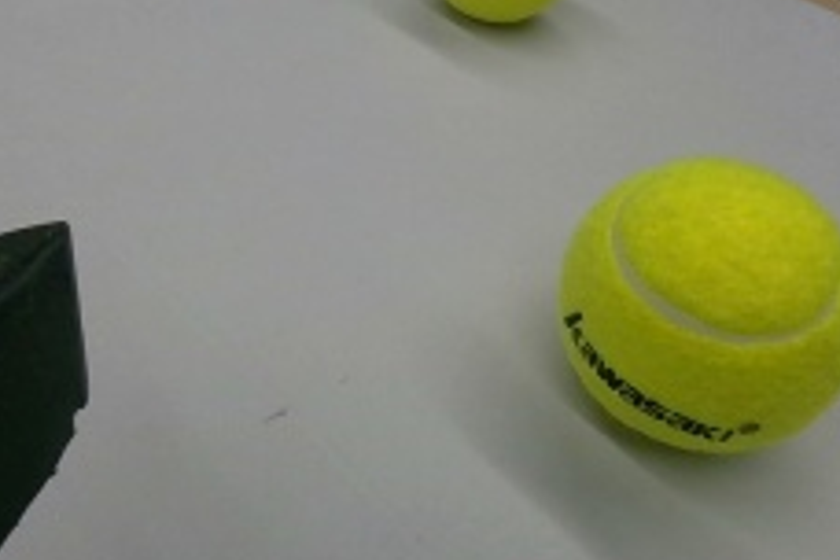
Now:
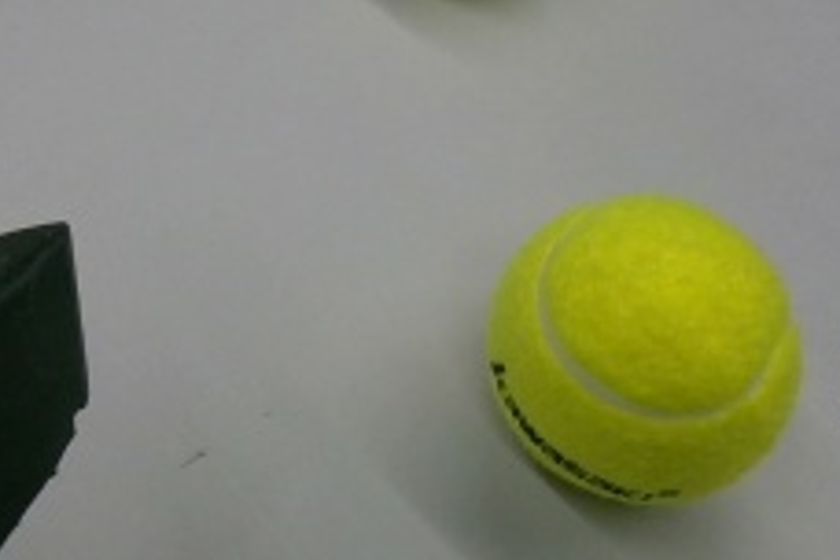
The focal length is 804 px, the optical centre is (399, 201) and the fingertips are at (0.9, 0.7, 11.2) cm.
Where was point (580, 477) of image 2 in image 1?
[659, 417]
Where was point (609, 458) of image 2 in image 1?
[691, 387]
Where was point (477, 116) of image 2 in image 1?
[522, 134]
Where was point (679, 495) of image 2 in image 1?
[758, 432]
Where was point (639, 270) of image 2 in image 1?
[710, 206]
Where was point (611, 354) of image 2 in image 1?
[689, 281]
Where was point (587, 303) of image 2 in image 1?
[662, 239]
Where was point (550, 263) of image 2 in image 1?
[622, 212]
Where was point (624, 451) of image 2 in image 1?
[706, 377]
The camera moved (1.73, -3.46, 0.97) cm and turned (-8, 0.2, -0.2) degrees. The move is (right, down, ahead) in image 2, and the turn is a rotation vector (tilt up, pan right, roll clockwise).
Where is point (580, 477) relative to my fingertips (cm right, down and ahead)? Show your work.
Match in image 1: (659, 417)
Lens distortion: small
Without the rotation = (659, 417) rotated by (8, -0.2, 0.2) degrees = (648, 301)
Disparity in y = 301 - 477 = -176 px
Pixels from centre = 301 - 201 = 100 px
Depth = (focal length * move down - pixels from centre * move ahead) / disparity = (804 * (-3.46) - 100 * 0.97) / (-176) = (-2781.84 - 97) / (-176) = -2878.84 / (-176) = 16.4 cm
Right of the camera = (x - centre x) * depth / focal length = (580 - 399) * 16.4 / 804 = 3.7 cm
Down from the camera = (y - centre y) * depth / focal length = (477 - 201) * 16.4 / 804 = 5.6 cm
From the fingertips = (right, down, depth) - fingertips = (3.7, 5.6, 16.4) - (0.9, 0.7, 11.2) = (2.8, 4.9, 5.2) cm
Between the fingers? no
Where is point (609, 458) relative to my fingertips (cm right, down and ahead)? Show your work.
Match in image 1: (691, 387)
Lens distortion: small
Without the rotation = (691, 387) rotated by (8, -0.2, 0.2) degrees = (681, 273)
Disparity in y = 273 - 458 = -185 px
Pixels from centre = 273 - 201 = 72 px
Depth = (focal length * move down - pixels from centre * move ahead) / disparity = (804 * (-3.46) - 72 * 0.97) / (-185) = (-2781.84 - 69.84) / (-185) = -2851.68 / (-185) = 15.4 cm
Right of the camera = (x - centre x) * depth / focal length = (609 - 399) * 15.4 / 804 = 4.0 cm
Down from the camera = (y - centre y) * depth / focal length = (458 - 201) * 15.4 / 804 = 4.9 cm
From the fingertips = (right, down, depth) - fingertips = (4.0, 4.9, 15.4) - (0.9, 0.7, 11.2) = (3.1, 4.2, 4.2) cm
Between the fingers? no
